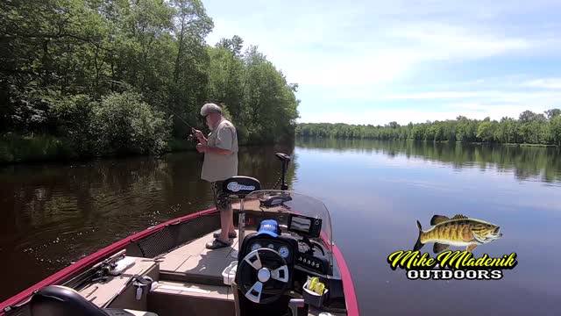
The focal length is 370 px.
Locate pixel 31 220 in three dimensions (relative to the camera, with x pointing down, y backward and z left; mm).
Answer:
(1597, -9555, 6355)

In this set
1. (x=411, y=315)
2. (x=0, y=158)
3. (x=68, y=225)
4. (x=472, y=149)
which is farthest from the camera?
(x=472, y=149)

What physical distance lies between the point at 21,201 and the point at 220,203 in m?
10.0

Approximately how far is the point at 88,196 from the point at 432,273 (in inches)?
441

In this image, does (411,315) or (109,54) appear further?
(109,54)

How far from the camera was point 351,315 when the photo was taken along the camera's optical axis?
10.3ft

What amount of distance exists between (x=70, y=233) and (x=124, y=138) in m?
18.5

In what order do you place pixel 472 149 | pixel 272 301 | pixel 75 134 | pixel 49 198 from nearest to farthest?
1. pixel 272 301
2. pixel 49 198
3. pixel 75 134
4. pixel 472 149

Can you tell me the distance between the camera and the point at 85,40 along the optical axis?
71.7 feet

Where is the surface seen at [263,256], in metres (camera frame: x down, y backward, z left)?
(0.64, -2.44, 0.11)

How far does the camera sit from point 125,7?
33531 mm

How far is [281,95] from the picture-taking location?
55219 mm

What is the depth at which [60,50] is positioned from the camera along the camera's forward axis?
2125cm

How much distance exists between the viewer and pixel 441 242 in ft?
19.9

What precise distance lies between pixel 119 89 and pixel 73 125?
7.59 m

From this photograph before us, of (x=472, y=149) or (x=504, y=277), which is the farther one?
(x=472, y=149)

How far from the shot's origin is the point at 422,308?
6395 millimetres

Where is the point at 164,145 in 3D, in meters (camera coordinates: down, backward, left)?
(-0.98, -28.92, 8.96)

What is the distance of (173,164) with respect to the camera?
23891 mm

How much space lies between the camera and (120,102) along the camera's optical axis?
83.6ft

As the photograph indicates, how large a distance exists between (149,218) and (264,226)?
28.4 ft

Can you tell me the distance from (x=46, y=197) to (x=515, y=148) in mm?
87727
